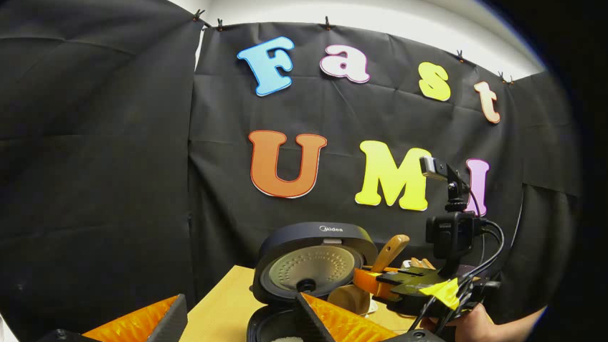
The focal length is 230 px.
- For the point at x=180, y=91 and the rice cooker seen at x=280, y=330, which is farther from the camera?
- the point at x=180, y=91
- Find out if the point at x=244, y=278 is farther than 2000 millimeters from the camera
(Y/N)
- N
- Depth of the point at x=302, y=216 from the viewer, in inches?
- about 34.9 inches
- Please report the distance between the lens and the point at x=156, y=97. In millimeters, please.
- about 684 millimeters
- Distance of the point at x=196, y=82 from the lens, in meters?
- about 0.881 meters
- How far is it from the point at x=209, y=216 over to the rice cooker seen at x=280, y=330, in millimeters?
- about 662 millimeters
